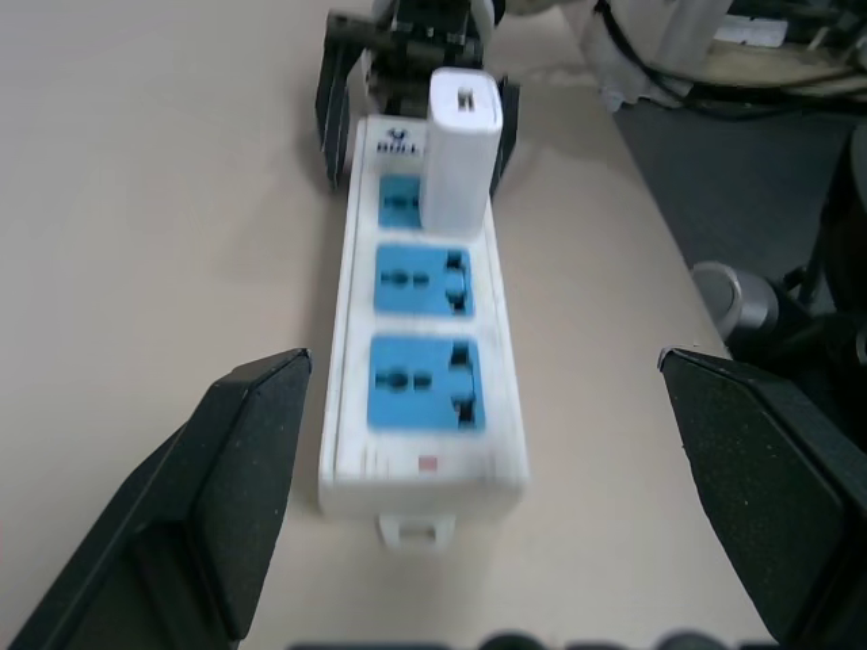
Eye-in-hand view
Operator: What's the physical length of the charger? Round it.
Robot: 6 cm or so.
Operator: From the charger, how far is the strip? Round it.
Robot: My estimate is 8 cm.
